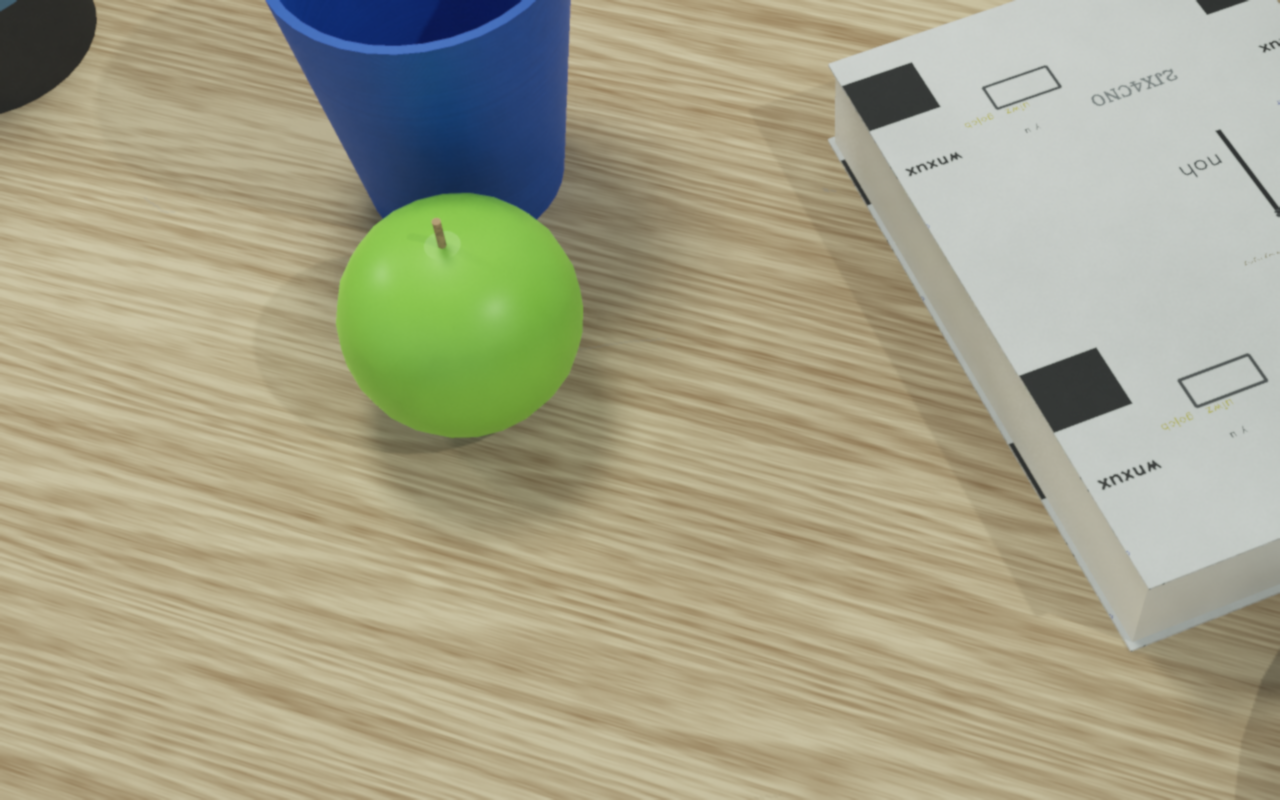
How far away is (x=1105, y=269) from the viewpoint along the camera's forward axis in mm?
540

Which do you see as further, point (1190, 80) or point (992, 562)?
point (1190, 80)

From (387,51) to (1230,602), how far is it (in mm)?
267

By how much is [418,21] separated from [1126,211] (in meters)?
0.225

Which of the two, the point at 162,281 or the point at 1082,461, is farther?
the point at 162,281

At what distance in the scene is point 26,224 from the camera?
2.052 ft

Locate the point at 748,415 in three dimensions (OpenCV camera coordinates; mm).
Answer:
(31, 4, 564)

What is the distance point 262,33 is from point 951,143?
0.804 ft

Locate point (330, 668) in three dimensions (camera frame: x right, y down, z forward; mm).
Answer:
(-84, 73, 528)

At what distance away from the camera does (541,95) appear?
0.561m

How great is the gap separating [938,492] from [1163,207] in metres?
0.103

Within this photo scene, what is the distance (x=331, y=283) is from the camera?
60.2 cm

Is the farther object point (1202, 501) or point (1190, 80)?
point (1190, 80)

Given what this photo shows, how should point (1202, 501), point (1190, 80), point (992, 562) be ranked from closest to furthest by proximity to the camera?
point (1202, 501), point (992, 562), point (1190, 80)

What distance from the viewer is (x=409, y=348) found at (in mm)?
521

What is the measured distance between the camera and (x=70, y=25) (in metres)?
0.653

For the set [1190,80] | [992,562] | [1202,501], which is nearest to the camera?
[1202,501]

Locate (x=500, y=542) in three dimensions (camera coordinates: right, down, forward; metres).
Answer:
(-0.039, 0.040, 0.546)

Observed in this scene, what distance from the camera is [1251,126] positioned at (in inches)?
22.21

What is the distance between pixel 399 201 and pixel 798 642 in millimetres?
182

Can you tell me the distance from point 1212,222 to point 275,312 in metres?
0.278

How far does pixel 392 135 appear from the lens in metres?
0.552

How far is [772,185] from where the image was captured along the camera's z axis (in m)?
0.611
